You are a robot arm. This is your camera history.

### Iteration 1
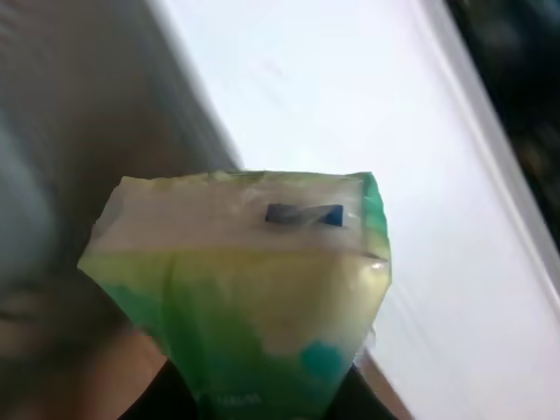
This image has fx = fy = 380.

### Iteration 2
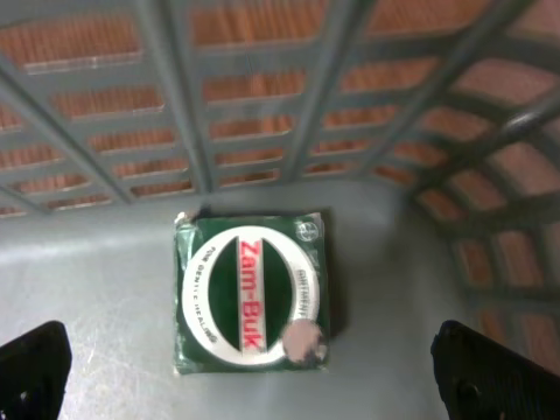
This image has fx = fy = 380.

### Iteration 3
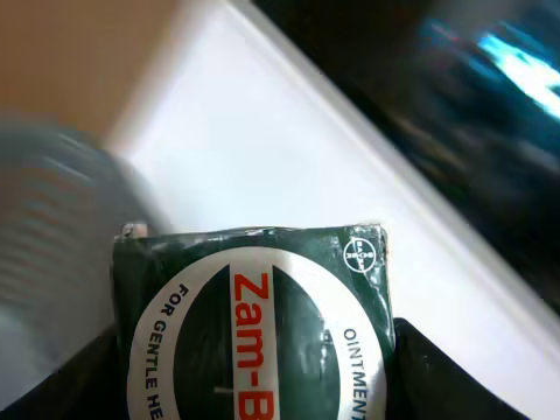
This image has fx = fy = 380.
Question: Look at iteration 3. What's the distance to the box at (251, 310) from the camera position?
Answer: approx. 0.071 m

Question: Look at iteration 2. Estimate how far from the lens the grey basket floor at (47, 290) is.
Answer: approx. 0.160 m

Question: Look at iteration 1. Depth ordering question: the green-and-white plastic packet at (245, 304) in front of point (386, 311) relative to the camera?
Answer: yes

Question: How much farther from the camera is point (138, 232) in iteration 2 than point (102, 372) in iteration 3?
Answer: 0.101 m

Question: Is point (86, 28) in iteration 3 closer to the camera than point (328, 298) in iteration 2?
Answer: no

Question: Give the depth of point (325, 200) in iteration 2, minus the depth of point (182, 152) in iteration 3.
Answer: -0.448 m

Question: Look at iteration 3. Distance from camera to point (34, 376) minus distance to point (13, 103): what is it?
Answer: approx. -0.058 m

